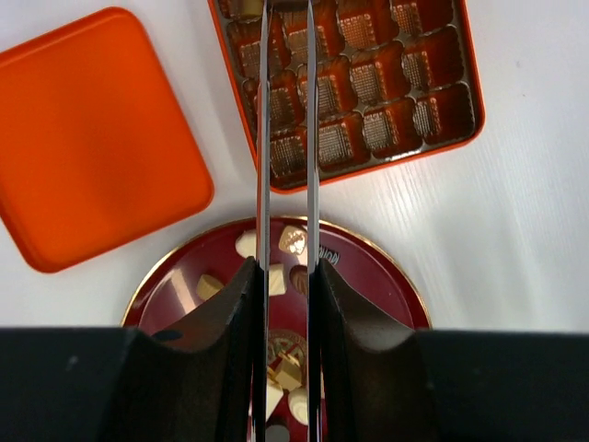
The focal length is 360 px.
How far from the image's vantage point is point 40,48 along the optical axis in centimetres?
30.6

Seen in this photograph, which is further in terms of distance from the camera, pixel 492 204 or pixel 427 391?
pixel 492 204

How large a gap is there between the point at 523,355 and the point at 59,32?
1.271ft

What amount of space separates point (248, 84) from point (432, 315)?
10.95 inches

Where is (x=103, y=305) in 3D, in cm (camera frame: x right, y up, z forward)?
(-18.5, -7.9, 34.6)

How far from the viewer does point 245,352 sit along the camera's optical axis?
90 millimetres

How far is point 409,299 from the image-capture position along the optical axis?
0.346m

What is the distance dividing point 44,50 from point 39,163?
0.097 metres

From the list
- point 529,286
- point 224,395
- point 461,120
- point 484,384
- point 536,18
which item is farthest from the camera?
point 529,286

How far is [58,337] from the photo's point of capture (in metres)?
0.034

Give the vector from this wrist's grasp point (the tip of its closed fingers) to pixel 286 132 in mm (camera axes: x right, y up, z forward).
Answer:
(-4, 99, 172)

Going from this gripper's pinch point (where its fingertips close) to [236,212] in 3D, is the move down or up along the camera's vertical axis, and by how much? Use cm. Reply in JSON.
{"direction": "up", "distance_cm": 2.8}

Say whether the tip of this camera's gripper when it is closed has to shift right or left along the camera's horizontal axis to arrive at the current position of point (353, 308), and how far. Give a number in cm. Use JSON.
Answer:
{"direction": "right", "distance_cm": 1.8}

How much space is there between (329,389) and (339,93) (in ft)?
0.848

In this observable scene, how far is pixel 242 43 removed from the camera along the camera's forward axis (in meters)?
0.286

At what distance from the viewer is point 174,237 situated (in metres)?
0.339

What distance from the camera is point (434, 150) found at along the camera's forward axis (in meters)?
0.279

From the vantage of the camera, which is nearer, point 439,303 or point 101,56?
point 101,56

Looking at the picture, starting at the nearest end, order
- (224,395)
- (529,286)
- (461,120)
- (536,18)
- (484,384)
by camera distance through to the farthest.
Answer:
1. (484,384)
2. (224,395)
3. (461,120)
4. (536,18)
5. (529,286)

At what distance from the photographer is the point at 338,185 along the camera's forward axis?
0.338 metres

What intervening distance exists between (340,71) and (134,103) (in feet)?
0.595

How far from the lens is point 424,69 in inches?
12.47

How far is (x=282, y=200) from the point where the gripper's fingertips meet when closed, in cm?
19.2

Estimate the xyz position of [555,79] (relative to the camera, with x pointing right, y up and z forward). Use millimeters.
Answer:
(241, 133, 332)

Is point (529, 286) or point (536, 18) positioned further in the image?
point (529, 286)

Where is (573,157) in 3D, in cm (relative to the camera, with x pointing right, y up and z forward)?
(26.8, 6.4, 34.4)

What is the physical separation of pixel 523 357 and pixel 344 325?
0.161ft
